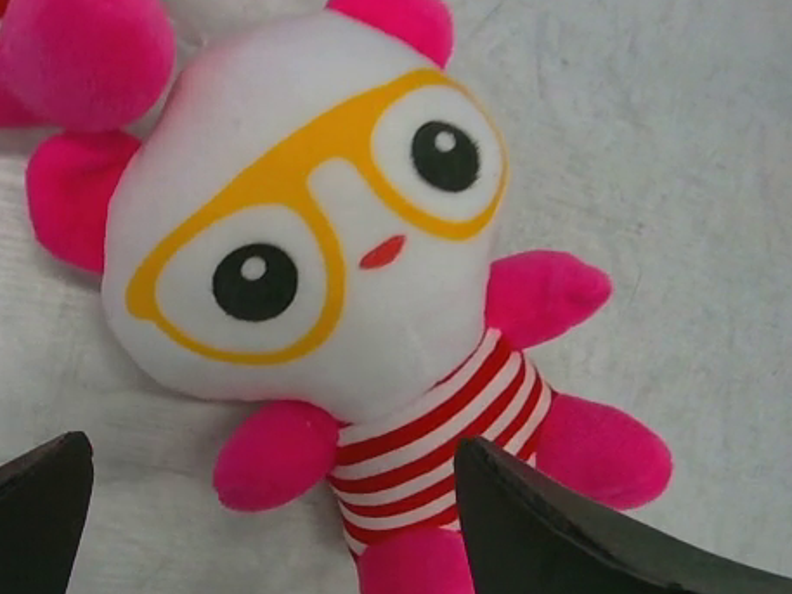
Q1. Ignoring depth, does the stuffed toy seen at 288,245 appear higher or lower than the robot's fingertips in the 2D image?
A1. Higher.

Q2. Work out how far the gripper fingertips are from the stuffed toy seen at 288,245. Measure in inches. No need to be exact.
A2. ~2 inches.

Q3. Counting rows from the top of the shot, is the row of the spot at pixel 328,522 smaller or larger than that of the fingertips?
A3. Larger.

